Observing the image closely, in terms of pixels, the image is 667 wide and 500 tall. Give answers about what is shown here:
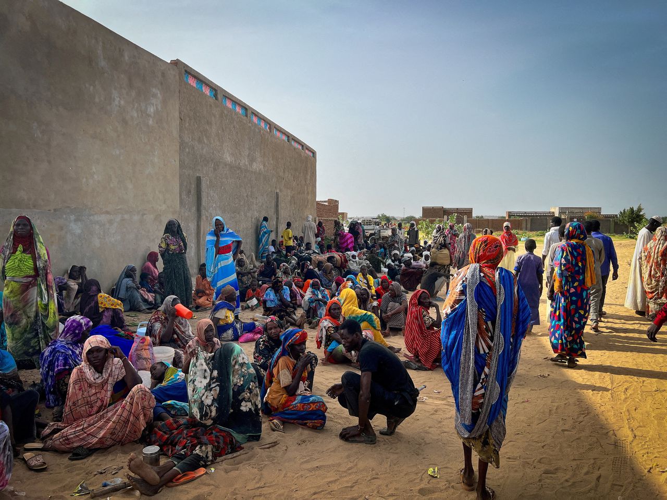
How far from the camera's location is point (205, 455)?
354cm

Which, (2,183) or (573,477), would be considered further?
(2,183)

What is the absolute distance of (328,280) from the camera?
38.1 feet

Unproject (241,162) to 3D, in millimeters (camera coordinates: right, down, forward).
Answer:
(-3013, -2859, 14836)

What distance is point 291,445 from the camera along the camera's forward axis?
3984 millimetres

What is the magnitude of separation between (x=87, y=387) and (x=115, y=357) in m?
0.32

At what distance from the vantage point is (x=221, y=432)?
3.79 metres

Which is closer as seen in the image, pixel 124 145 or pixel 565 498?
pixel 565 498

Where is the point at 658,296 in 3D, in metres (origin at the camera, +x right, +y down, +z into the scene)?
(5.43, 0.77, 7.55)

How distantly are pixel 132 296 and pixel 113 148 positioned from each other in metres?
3.03

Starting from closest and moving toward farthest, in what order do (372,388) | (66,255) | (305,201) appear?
(372,388) < (66,255) < (305,201)

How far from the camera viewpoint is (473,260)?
319 cm

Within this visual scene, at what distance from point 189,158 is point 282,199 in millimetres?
7568

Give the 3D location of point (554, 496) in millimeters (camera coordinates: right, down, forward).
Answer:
(1587, 1767, 3250)

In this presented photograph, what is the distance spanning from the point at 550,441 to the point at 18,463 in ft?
14.6

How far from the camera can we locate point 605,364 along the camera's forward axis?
248 inches

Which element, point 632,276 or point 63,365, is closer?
point 63,365

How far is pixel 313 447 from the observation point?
3.93 m

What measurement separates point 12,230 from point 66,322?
1.75 m

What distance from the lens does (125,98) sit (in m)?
9.52

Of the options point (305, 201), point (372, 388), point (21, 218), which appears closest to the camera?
point (372, 388)

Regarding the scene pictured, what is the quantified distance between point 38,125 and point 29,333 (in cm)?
371

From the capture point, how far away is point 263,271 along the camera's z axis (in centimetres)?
1177
